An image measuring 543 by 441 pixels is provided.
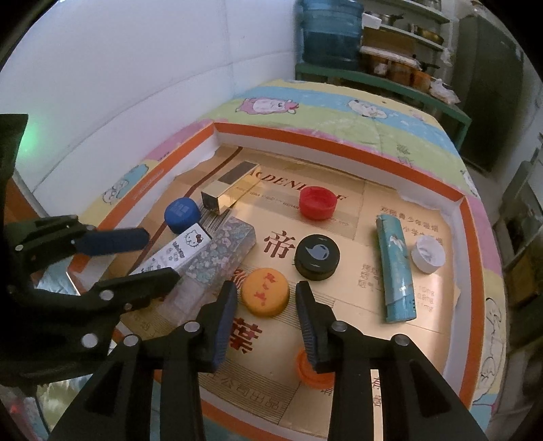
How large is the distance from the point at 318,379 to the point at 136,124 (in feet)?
1.143

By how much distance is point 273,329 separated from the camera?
11.7cm

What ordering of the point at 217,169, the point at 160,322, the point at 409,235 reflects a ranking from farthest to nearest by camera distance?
the point at 217,169 > the point at 409,235 > the point at 160,322

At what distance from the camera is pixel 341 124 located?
0.925ft

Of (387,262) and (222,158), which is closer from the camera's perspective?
(387,262)

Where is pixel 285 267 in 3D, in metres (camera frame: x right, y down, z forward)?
(0.012, 0.023, 0.140)

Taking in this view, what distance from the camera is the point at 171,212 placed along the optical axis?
157 millimetres

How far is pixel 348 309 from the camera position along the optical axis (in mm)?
120

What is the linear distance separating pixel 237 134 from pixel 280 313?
0.200 metres

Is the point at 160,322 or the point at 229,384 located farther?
the point at 160,322

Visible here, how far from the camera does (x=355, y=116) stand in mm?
307

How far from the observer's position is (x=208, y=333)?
7.6 cm

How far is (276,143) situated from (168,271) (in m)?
0.170

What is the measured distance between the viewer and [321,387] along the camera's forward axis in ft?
0.285

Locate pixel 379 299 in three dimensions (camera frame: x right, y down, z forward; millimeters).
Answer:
(76, 45, 121)

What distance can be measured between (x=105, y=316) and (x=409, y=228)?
0.222 m

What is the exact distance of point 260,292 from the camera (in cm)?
11.9

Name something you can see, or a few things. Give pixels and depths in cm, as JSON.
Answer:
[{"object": "orange bottle cap", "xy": [265, 295], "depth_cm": 11.8}, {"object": "small orange cap", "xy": [305, 373], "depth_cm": 9.4}]
